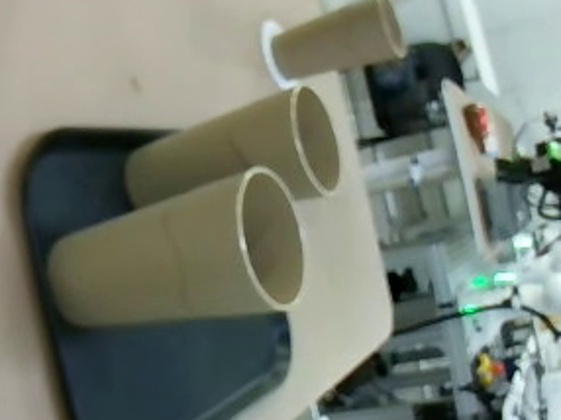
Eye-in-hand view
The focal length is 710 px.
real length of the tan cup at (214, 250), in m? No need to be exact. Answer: 0.17 m
